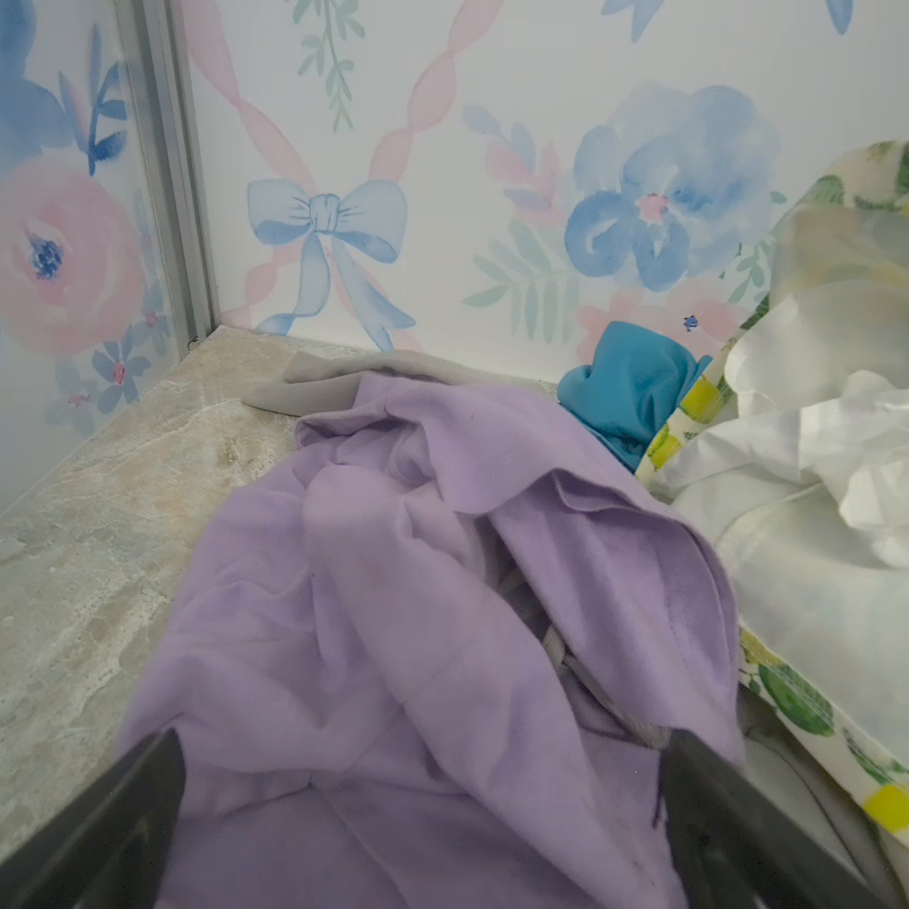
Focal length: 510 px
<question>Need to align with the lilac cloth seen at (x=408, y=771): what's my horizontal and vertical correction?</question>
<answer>Just 0.003 m left and 0.077 m down.</answer>
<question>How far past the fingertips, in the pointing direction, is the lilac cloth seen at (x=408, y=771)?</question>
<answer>I'd say 0.050 m.</answer>
